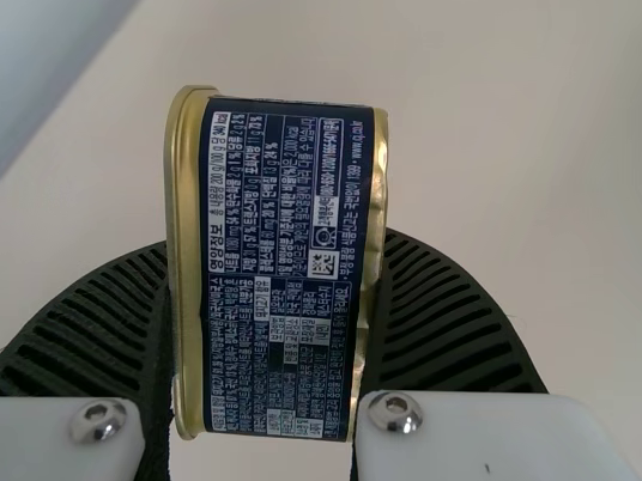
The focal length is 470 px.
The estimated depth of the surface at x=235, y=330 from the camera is 10.9 cm.
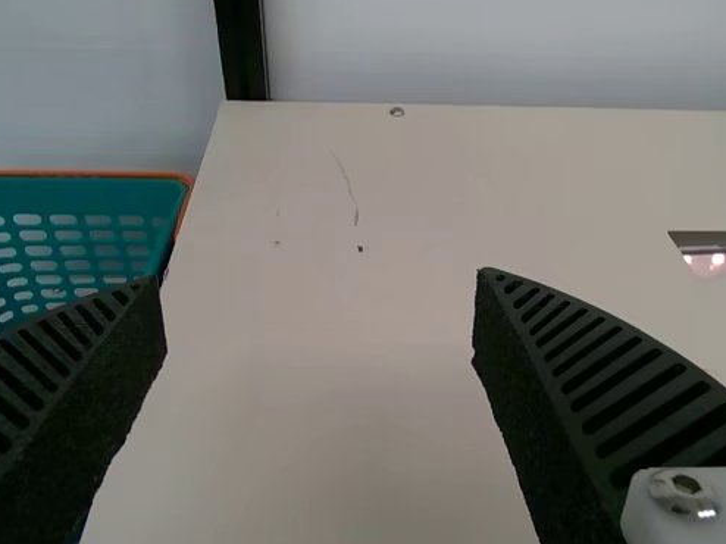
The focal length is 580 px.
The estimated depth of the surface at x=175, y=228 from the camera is 44.6 cm.
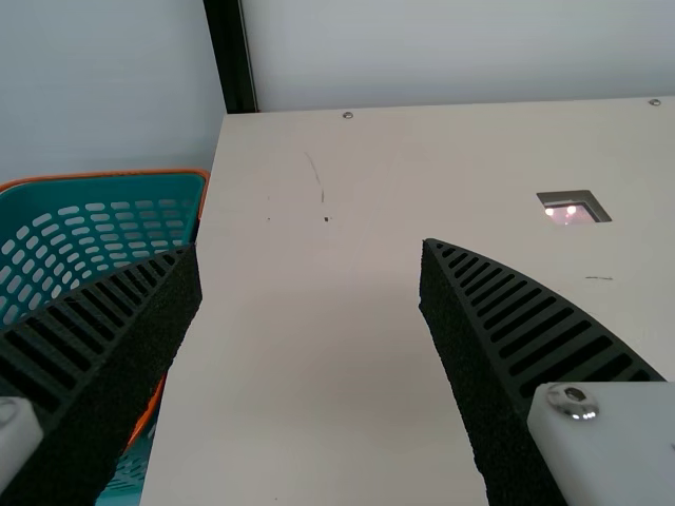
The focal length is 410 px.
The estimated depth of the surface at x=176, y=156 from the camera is 66.3 cm.
